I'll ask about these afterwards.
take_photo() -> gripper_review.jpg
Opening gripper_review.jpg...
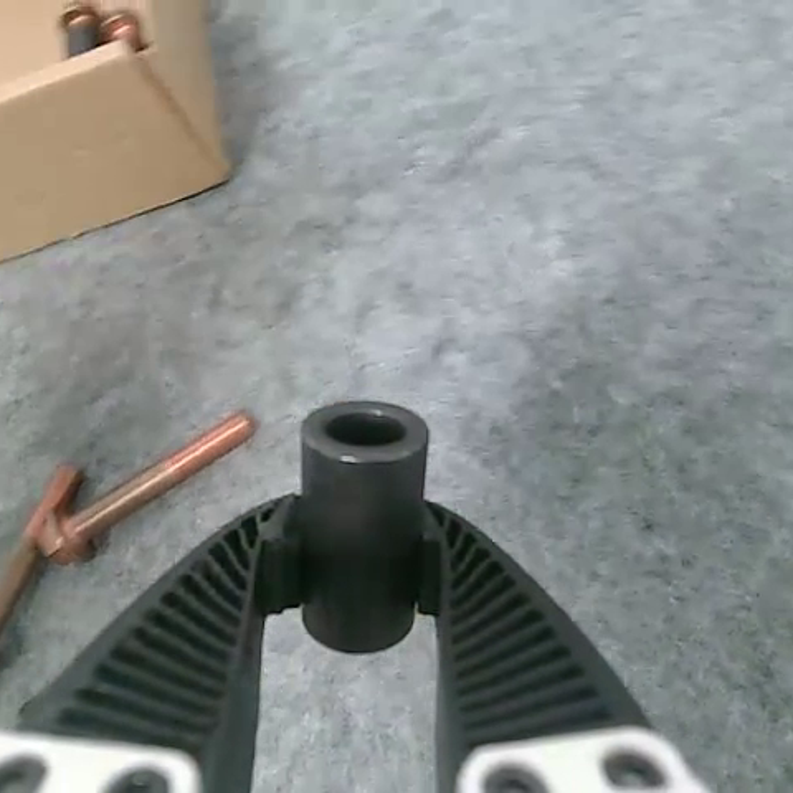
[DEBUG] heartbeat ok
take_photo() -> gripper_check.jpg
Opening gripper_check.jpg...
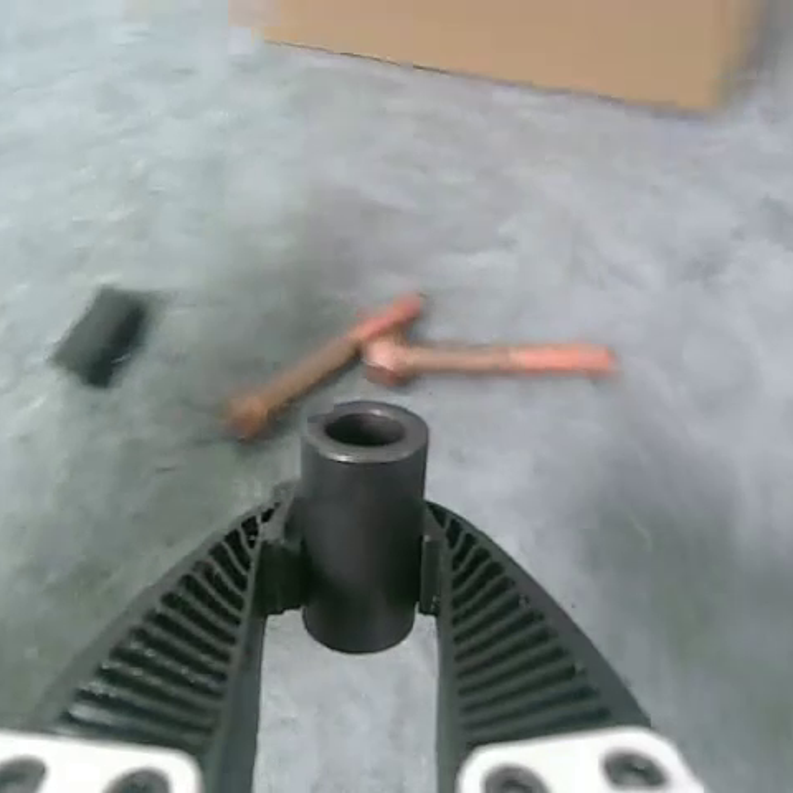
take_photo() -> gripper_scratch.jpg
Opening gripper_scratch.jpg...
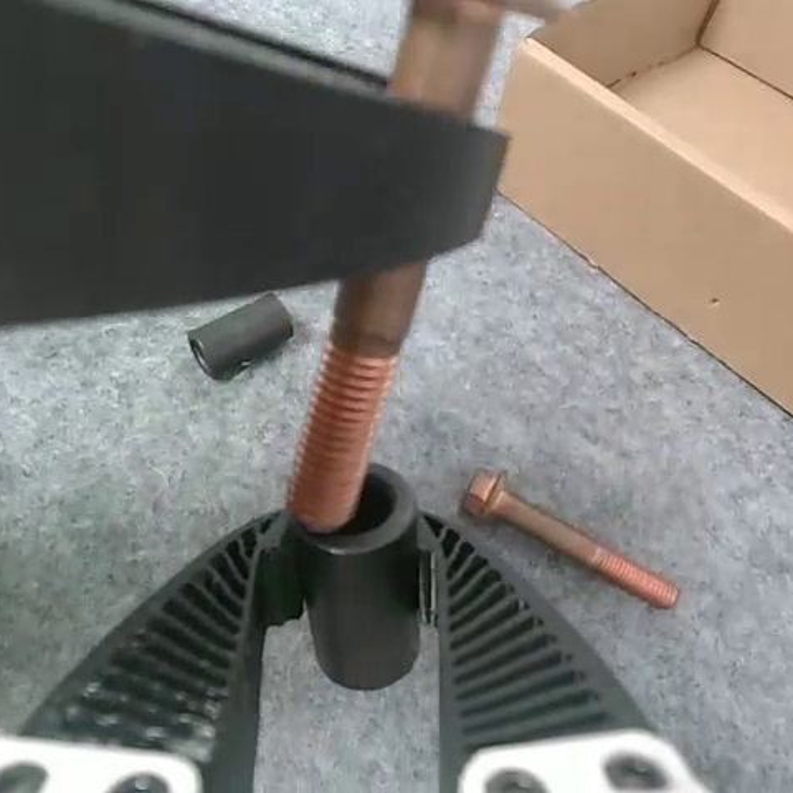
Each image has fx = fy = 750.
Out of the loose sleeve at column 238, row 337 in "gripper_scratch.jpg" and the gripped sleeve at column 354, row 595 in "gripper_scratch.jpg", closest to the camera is the gripped sleeve.
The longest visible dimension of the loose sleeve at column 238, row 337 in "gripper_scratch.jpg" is 3.8 centimetres.
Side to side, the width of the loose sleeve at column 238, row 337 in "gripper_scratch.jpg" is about 2.0 centimetres.
